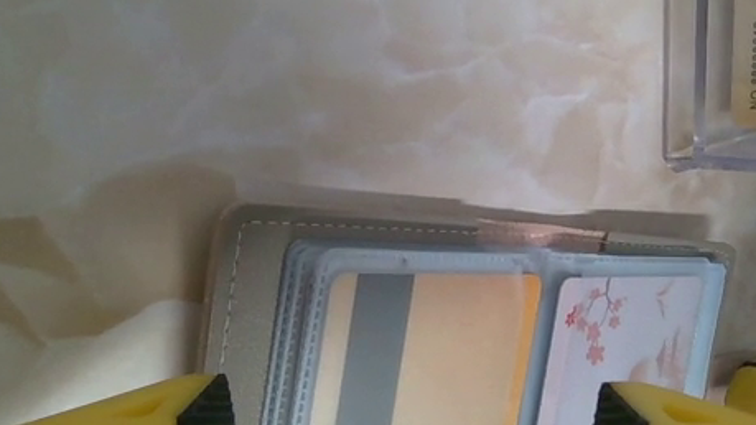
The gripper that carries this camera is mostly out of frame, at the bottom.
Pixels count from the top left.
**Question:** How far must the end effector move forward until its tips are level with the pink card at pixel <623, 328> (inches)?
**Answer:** roughly 2.5 in

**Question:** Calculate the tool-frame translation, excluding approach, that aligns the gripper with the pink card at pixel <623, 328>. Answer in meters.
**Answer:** right: 0.054 m / down: 0.037 m

